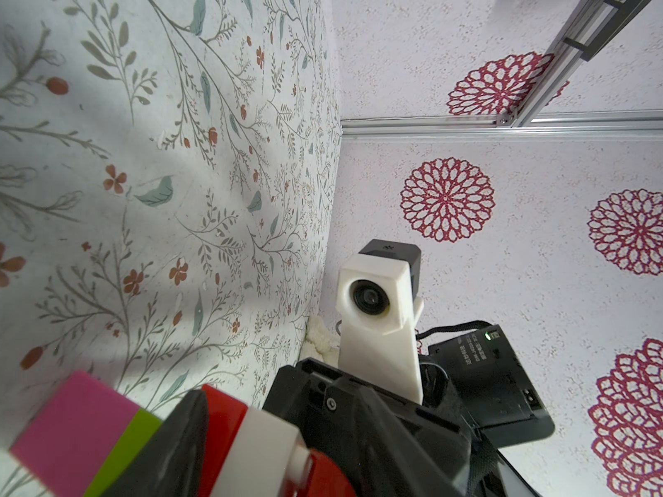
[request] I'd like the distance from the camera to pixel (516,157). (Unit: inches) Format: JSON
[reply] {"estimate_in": 29.7}
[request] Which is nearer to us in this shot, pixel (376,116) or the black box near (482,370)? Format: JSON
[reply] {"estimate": "black box near (482,370)"}
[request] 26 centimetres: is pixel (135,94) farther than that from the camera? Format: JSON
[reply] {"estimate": false}
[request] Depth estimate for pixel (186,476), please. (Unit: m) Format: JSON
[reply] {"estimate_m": 0.072}
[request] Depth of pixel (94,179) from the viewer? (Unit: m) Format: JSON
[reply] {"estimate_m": 0.101}
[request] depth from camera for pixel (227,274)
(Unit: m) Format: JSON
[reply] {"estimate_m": 0.230}
